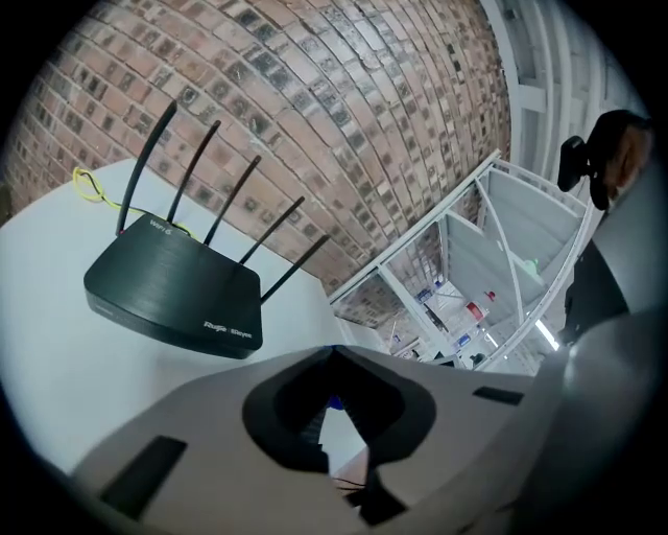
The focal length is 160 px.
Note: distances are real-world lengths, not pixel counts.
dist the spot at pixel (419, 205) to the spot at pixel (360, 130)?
Roughly 0.439 m in a straight line.

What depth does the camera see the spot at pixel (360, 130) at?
It's about 0.386 m away.

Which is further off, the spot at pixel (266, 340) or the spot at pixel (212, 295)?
Probably the spot at pixel (266, 340).

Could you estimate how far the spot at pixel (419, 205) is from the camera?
Estimated at 0.658 m.

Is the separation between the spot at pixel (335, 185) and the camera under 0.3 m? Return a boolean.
False

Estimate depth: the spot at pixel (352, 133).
Roughly 0.387 m from the viewpoint.

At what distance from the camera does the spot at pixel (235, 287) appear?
The spot at pixel (235, 287) sits about 0.246 m away.

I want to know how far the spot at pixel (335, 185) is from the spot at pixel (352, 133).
About 0.170 m apart.

